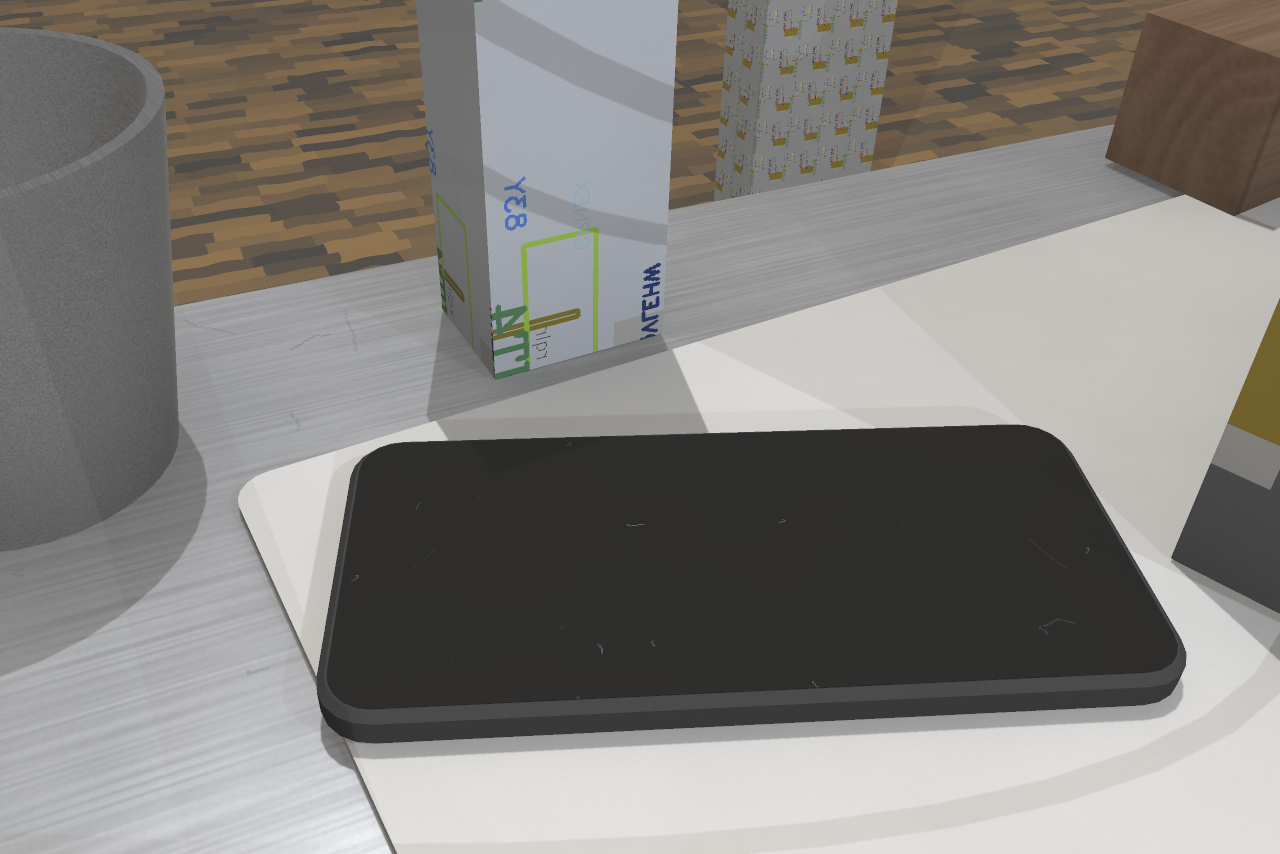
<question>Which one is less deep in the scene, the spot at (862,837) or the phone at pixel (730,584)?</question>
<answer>The spot at (862,837).</answer>
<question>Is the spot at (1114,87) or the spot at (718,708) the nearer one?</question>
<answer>The spot at (718,708).</answer>
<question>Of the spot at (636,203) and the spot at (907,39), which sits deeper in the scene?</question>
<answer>The spot at (907,39).</answer>
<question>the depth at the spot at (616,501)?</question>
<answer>24.1 cm.</answer>
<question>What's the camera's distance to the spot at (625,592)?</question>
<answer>22.1 cm.</answer>
